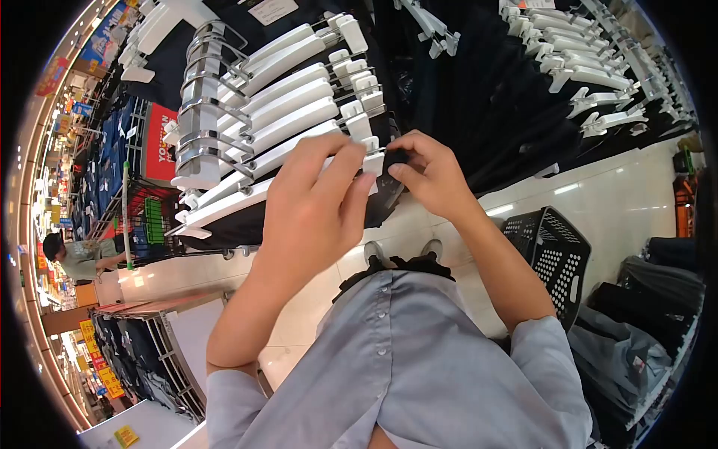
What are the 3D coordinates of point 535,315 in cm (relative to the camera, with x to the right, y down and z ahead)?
(23.5, 12.1, 22.5)

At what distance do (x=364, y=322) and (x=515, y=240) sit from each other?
93.9cm

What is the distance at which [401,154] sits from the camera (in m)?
0.262

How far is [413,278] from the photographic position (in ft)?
1.376

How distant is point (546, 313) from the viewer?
0.717ft

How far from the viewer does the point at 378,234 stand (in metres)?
1.396

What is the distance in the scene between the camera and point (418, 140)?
0.242 m

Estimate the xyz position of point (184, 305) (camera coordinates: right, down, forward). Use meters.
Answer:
(-1.961, 0.890, 1.896)

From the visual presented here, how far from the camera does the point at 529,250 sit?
28.39 inches

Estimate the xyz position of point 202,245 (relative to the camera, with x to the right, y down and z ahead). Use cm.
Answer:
(-23.7, 3.1, 28.6)

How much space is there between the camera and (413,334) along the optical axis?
281 mm

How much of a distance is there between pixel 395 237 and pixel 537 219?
0.816 meters

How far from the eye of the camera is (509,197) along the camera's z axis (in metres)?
1.177

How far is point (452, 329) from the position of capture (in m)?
0.289
